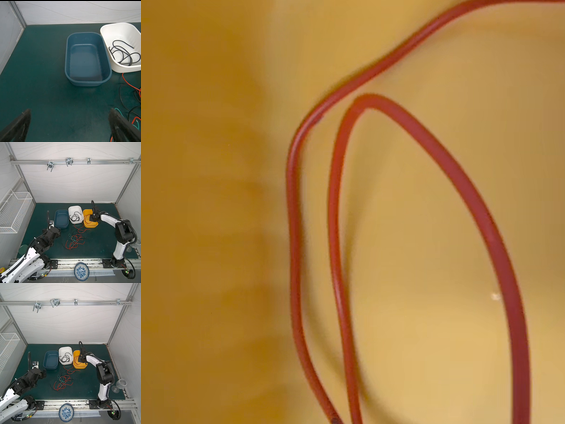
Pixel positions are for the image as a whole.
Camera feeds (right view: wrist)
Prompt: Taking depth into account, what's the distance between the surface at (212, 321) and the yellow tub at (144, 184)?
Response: 38 millimetres.

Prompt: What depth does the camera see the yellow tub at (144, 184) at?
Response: 141 millimetres.

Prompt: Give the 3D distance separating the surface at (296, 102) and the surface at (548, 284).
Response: 99 millimetres.

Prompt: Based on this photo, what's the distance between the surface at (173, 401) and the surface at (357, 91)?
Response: 95 millimetres.

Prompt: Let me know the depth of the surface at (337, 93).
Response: 166 millimetres.

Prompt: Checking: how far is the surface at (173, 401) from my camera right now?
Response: 139 millimetres.

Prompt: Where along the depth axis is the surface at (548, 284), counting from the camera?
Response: 135 millimetres.

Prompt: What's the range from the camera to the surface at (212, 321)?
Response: 151 millimetres.

